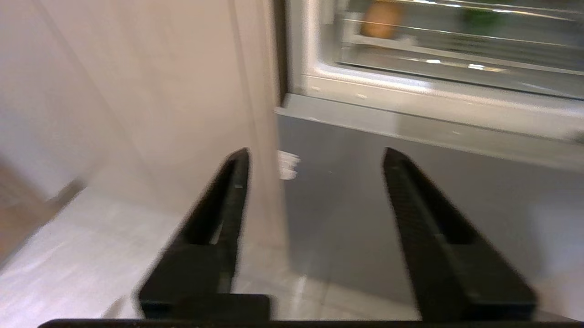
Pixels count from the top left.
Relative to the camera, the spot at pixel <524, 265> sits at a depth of 67 centimetres.
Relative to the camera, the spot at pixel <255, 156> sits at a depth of 74 centimetres.
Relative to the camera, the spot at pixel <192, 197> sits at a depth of 104 centimetres.
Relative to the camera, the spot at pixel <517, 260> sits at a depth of 67 centimetres.
